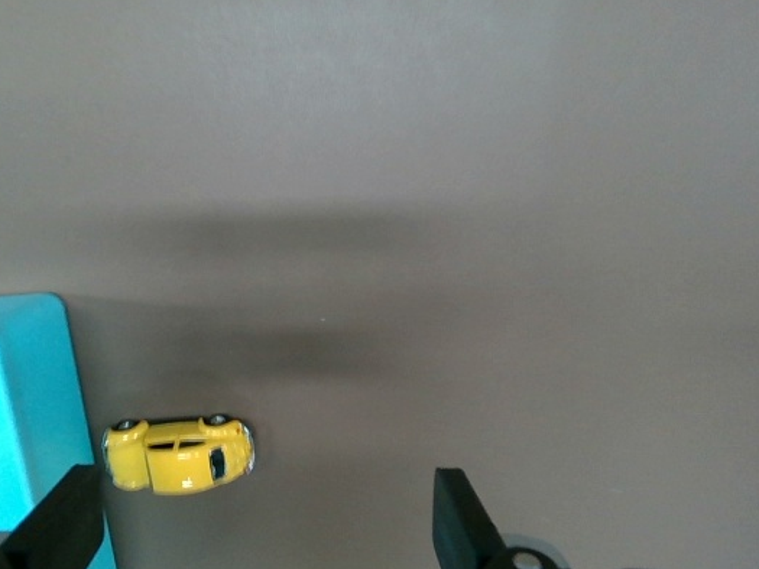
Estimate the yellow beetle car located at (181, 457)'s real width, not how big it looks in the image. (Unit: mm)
Around 51 millimeters, I'd say.

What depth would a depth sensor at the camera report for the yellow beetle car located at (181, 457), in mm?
Around 394 millimeters.

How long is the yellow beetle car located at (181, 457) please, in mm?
It's 108 millimeters long.

